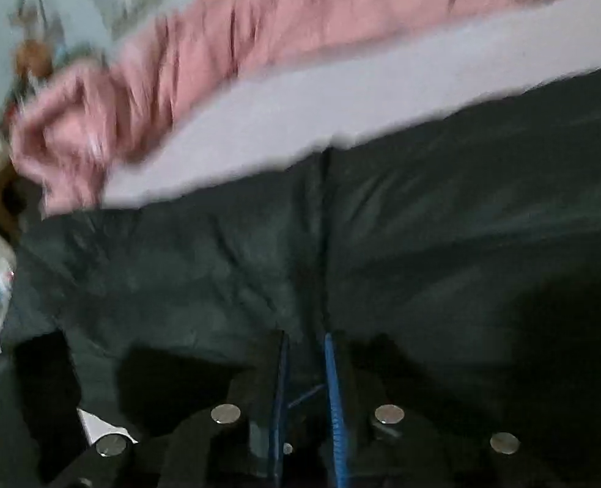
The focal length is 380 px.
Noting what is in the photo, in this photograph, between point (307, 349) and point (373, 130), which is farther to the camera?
point (373, 130)

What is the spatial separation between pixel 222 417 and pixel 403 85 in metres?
0.388

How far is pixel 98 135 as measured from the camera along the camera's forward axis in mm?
571

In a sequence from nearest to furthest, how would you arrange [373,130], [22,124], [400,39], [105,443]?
[105,443] → [373,130] → [400,39] → [22,124]

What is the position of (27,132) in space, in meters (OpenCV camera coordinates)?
(-0.560, -0.227, 0.594)

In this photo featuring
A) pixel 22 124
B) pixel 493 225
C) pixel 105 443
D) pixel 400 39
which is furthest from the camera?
pixel 22 124

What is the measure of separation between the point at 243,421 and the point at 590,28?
1.593 feet

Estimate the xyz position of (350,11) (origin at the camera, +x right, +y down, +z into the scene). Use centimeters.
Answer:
(7.5, -35.3, 49.0)

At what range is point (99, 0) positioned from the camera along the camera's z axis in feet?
4.258

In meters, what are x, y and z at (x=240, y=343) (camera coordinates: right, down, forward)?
(-0.032, 0.053, 0.193)

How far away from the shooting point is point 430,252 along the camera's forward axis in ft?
0.567

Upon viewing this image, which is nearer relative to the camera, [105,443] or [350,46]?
[105,443]

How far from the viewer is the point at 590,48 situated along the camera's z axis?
10.17 inches

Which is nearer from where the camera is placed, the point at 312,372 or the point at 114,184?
the point at 312,372

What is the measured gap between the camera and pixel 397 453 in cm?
6.6

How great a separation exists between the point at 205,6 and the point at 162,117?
1.157 ft

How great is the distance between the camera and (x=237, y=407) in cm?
8.1

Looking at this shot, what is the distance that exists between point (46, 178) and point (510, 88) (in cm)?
79.7

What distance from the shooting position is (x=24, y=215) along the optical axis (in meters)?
1.316

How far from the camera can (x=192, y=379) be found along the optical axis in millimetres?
191

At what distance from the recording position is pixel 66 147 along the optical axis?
0.644 meters

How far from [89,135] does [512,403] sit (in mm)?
699

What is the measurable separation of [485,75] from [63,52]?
1937mm
